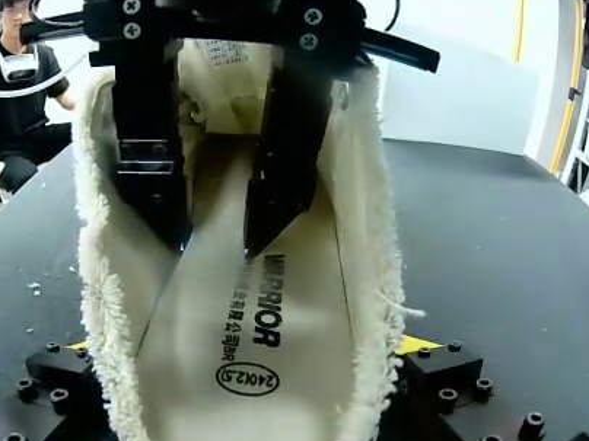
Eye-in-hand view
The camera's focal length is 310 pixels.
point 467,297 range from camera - 15 centimeters
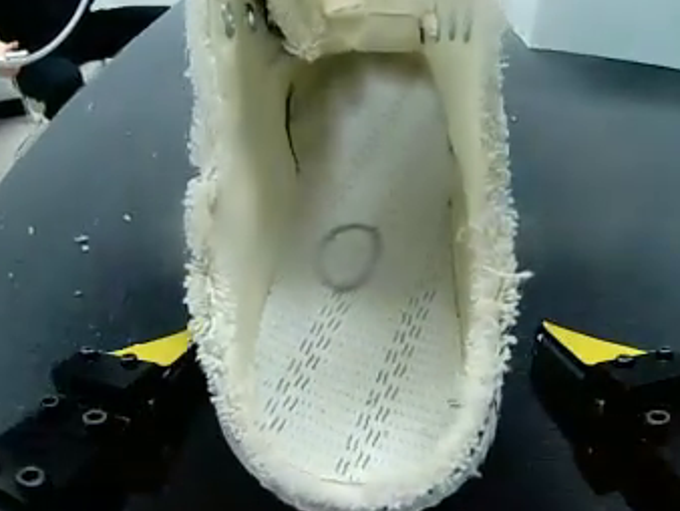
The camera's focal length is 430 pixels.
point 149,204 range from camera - 19 centimeters
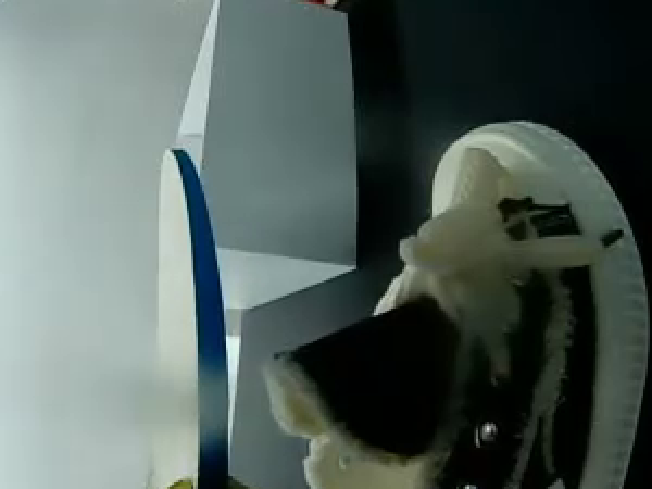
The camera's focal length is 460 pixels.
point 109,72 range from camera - 167 centimeters
